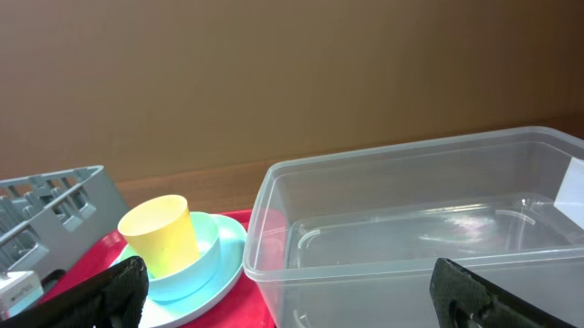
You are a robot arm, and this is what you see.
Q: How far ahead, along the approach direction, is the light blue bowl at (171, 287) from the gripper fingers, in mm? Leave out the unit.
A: 157
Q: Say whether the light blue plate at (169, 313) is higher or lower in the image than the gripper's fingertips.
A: lower
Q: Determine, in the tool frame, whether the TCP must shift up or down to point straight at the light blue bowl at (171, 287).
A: down
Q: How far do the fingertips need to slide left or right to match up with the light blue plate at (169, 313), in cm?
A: left by 12.9
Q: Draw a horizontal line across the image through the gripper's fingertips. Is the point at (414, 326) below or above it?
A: below
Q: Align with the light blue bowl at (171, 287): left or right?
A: left
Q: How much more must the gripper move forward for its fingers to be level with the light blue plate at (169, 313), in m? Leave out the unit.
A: 0.145
